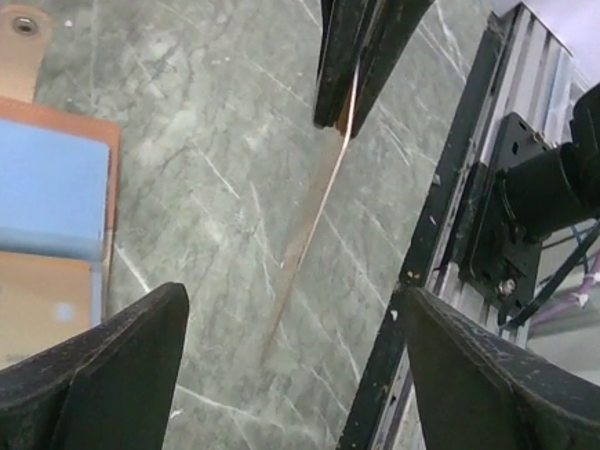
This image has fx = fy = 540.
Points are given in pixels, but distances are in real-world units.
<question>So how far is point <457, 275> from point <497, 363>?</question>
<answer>roughly 12.2 inches</answer>
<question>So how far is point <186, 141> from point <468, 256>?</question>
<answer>roughly 8.8 inches</answer>
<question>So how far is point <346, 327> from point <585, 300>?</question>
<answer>roughly 10.1 inches</answer>
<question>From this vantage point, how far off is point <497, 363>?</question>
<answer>roughly 3.8 inches</answer>
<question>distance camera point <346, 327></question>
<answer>roughly 12.8 inches</answer>
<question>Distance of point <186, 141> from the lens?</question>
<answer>roughly 12.2 inches</answer>
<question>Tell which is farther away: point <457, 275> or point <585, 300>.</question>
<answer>point <585, 300></answer>
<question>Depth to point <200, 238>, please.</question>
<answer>roughly 11.5 inches</answer>
